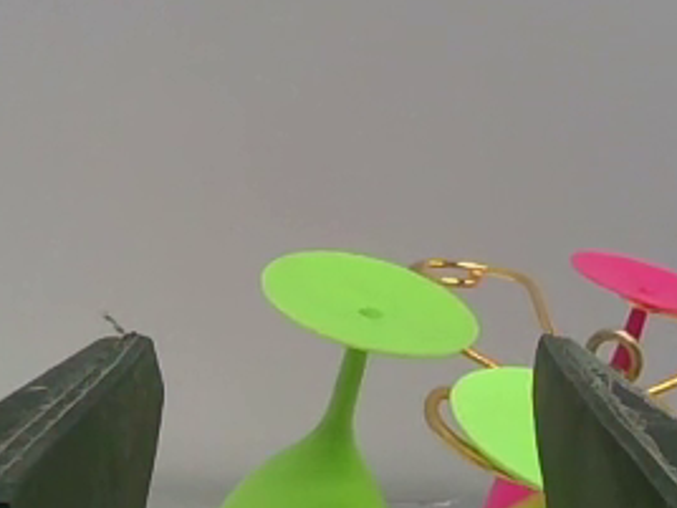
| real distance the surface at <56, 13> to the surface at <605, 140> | 0.434 m |
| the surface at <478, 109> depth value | 0.756 m |
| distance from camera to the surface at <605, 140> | 0.800 m |
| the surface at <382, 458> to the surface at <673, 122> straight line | 0.378 m |
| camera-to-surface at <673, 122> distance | 0.813 m |
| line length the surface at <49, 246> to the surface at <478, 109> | 0.332 m |
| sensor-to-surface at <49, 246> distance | 0.703 m |
